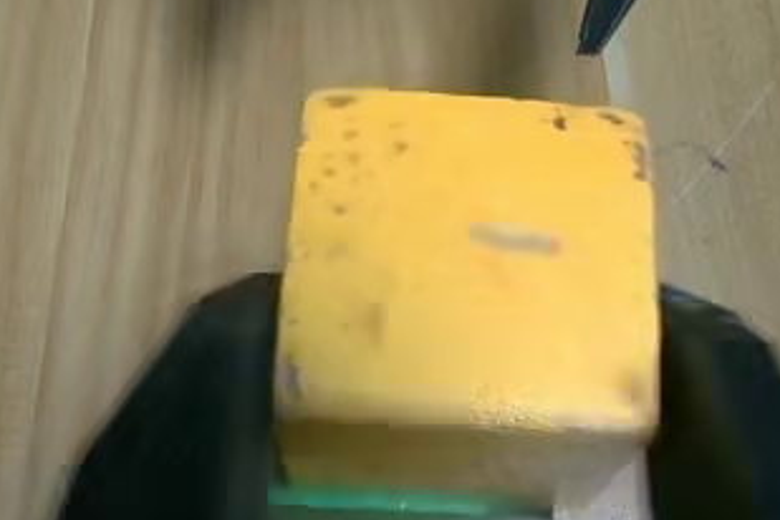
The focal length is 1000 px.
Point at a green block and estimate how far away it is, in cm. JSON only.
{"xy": [407, 516], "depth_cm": 12.5}
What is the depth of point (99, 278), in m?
0.23
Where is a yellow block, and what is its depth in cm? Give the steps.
Location: (470, 286)
Edges: (458, 490), (487, 100)
Size in pixels = √((487 - 458)² + (490 - 100)²) = 391 px
Actual size ≈ 4.6 cm
Depth = focal length × actual size / size in pixels = 1000 × 4.6 / 391 = 11.8 cm
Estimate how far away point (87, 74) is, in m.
0.26
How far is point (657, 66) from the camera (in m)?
0.27
